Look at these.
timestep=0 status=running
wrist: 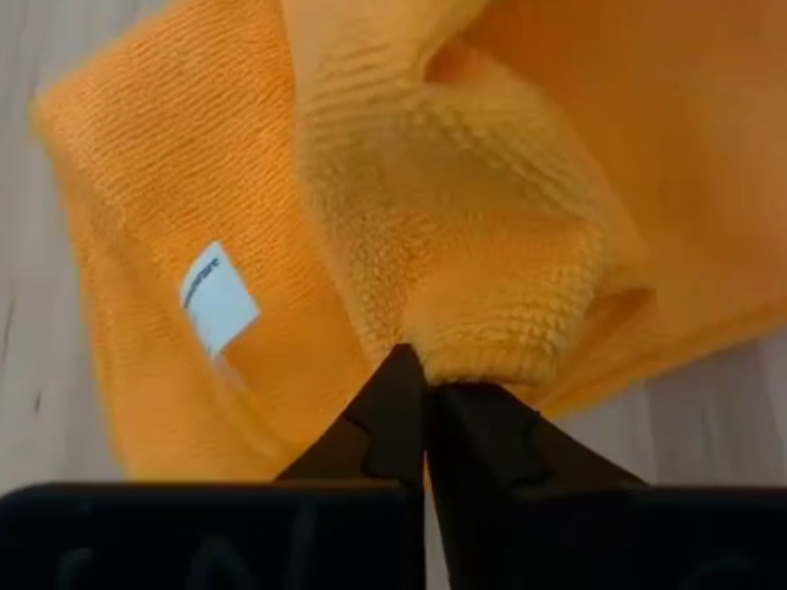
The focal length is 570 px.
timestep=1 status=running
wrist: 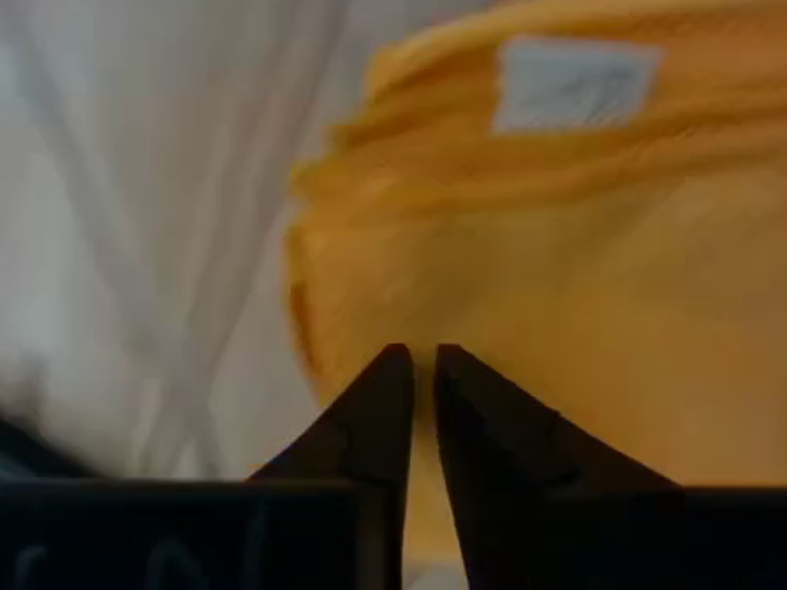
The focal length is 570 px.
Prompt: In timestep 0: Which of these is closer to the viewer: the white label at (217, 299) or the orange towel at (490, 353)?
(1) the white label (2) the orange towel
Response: (2) the orange towel

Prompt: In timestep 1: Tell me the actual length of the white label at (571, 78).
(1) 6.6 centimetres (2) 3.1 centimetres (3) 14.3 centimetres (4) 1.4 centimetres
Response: (2) 3.1 centimetres

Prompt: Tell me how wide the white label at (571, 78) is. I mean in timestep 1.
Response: 1.8 centimetres

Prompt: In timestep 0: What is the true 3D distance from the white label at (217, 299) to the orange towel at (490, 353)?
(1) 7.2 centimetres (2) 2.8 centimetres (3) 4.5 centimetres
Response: (1) 7.2 centimetres

